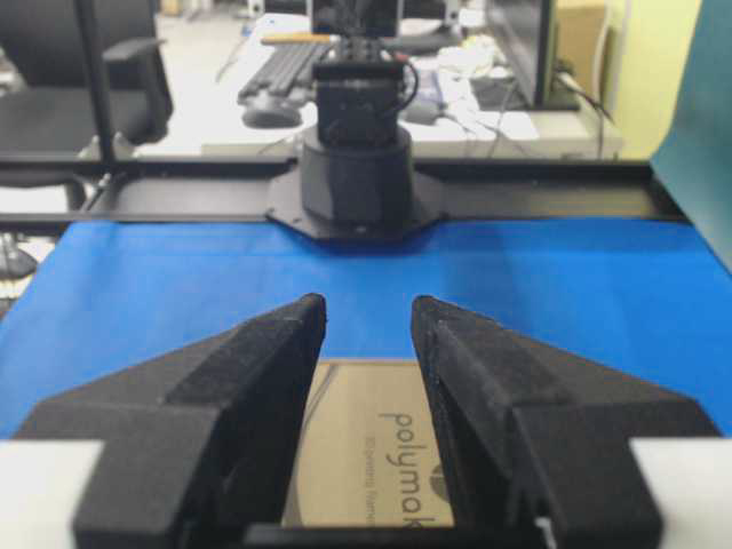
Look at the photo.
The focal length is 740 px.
point (57, 227) camera depth (cm): 53.0
point (542, 174) z distance from camera (cm): 57.5
straight-line distance point (57, 227) to point (542, 174) (cm): 36.3
